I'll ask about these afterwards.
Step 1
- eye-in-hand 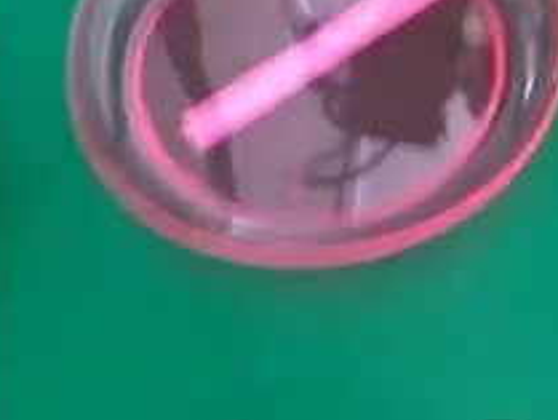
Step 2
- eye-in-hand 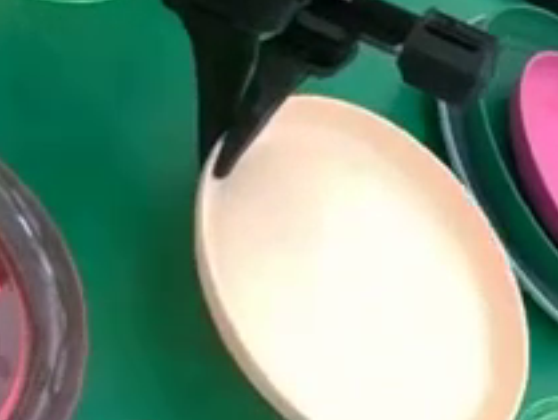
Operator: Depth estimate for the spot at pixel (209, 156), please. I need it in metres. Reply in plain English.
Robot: 0.370 metres.
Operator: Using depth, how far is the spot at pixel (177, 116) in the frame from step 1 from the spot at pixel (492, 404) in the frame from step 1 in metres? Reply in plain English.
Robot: Around 0.135 metres, point to point.
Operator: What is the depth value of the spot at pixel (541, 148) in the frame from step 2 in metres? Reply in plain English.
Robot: It's 0.561 metres away.
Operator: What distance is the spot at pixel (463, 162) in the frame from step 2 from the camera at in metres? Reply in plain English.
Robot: Roughly 0.539 metres from the viewpoint.
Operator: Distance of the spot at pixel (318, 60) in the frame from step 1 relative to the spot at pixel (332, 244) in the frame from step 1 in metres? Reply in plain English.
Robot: Close to 0.067 metres.
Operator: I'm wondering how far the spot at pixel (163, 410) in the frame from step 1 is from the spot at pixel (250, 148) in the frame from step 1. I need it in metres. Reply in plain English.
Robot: Somewhere around 0.087 metres.
